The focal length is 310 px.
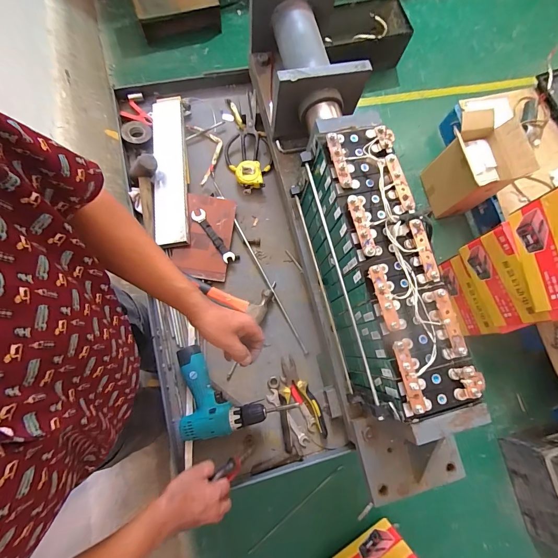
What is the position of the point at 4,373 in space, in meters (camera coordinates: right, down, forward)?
(-0.190, 0.065, 0.218)

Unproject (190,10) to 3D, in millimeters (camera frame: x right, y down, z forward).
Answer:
(-446, -1360, 1594)

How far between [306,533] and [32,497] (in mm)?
1402

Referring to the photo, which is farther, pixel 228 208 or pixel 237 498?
pixel 237 498

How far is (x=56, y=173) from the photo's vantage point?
0.979 feet

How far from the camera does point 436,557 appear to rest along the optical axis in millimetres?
1327

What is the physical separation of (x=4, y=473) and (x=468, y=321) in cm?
163.8

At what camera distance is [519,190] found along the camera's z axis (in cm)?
151.4

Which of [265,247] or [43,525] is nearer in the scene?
[43,525]

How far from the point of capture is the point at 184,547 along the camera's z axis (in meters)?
1.238

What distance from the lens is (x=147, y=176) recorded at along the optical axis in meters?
0.773

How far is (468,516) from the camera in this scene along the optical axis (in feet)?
4.302

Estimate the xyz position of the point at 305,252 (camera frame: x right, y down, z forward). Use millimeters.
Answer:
(61, -61, 732)

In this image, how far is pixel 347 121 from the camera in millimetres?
580

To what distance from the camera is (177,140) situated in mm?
824

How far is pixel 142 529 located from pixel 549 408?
5.857 feet

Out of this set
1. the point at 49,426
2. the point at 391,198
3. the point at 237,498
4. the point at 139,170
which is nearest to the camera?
the point at 49,426

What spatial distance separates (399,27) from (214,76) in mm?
1408

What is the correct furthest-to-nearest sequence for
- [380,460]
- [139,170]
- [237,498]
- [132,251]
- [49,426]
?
[237,498] > [139,170] > [380,460] > [132,251] > [49,426]

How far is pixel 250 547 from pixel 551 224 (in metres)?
1.589

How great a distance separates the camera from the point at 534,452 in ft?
4.139

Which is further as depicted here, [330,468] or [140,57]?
[140,57]

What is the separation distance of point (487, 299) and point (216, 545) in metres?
1.470
